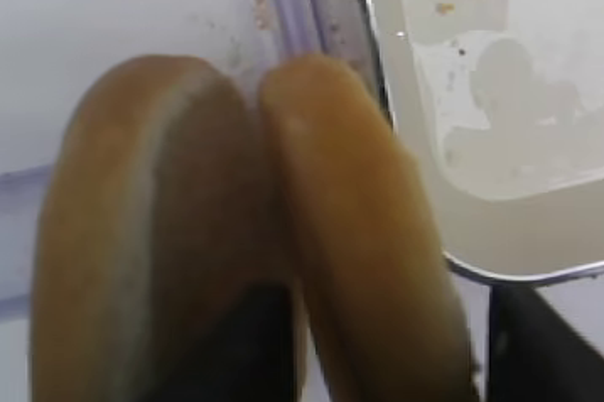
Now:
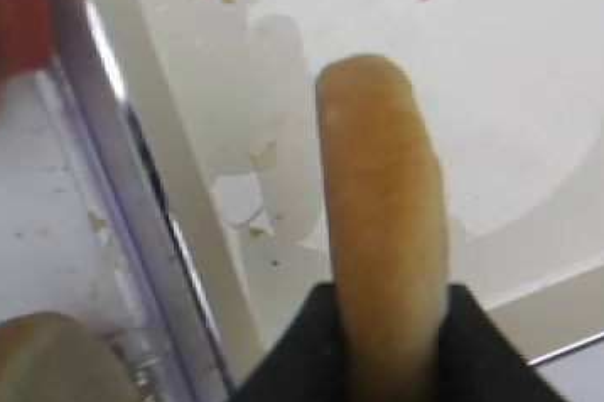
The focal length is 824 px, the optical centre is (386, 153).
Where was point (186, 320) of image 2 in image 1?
hidden
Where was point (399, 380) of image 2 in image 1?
moved
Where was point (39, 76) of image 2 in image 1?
out of view
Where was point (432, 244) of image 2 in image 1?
moved
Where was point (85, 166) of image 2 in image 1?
out of view
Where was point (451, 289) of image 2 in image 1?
on the gripper
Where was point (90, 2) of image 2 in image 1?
out of view
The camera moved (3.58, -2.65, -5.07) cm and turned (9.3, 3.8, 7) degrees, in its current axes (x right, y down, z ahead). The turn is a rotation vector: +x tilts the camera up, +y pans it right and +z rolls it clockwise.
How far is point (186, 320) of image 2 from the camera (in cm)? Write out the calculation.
Match in image 1: hidden, so can't triangulate
Depth ~ 24.4 cm
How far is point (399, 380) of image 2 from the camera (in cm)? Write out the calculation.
Match in image 1: it moved, so can't triangulate
Depth ~ 10.3 cm
